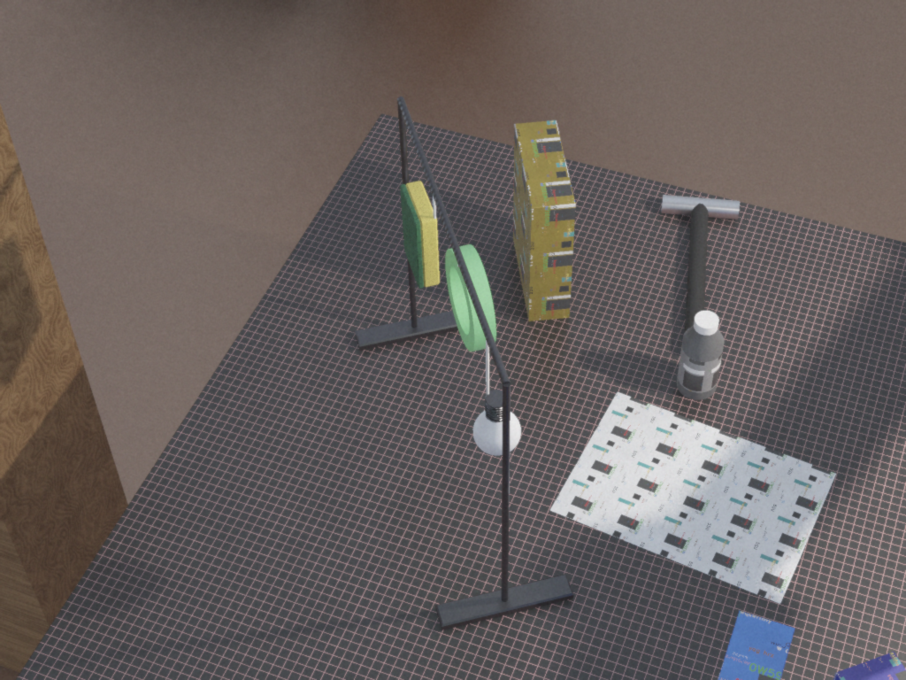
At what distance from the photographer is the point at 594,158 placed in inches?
132.92

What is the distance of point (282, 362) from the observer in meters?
2.023

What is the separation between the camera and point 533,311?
2.047 meters

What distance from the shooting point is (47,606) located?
233.0 centimetres

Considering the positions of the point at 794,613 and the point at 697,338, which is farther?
the point at 697,338

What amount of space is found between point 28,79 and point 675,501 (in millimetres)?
2323

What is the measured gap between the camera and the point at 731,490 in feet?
6.135

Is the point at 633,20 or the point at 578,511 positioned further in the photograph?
the point at 633,20

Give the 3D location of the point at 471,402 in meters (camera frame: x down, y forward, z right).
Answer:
(0.082, 1.971, 0.024)

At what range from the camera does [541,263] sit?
77.89 inches

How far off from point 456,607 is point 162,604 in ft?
1.144

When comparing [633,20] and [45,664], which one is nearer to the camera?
[45,664]

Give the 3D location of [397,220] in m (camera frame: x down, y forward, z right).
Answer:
(-0.174, 2.198, -0.081)

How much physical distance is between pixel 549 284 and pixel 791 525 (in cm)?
44.9

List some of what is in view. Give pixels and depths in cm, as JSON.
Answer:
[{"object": "bottle", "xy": [701, 357], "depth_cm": 190.2}]

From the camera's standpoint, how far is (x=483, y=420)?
1.596 meters

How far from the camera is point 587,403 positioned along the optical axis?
6.450 ft

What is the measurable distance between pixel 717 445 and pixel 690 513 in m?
0.112
